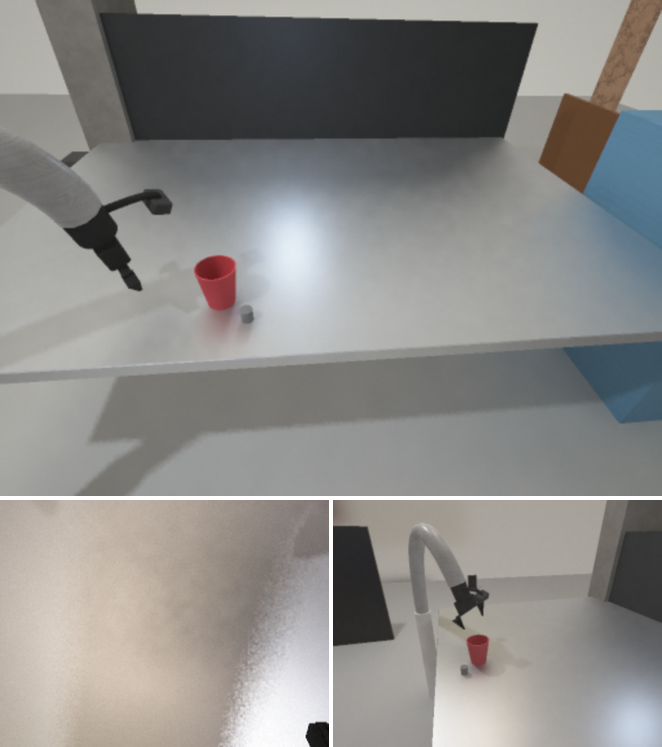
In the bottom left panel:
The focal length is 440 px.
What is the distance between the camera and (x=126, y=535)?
0.210m

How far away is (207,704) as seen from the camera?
0.743 feet

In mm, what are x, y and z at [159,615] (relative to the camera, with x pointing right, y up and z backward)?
(-3, 4, -218)

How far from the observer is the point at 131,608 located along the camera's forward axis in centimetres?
21.9

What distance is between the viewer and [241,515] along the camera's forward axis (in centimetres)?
19.9

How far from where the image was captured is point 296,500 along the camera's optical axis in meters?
0.194

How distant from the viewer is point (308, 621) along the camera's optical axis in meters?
0.206

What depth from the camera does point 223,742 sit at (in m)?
0.231

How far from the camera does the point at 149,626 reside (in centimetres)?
22.0

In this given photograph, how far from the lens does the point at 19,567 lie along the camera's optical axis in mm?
223
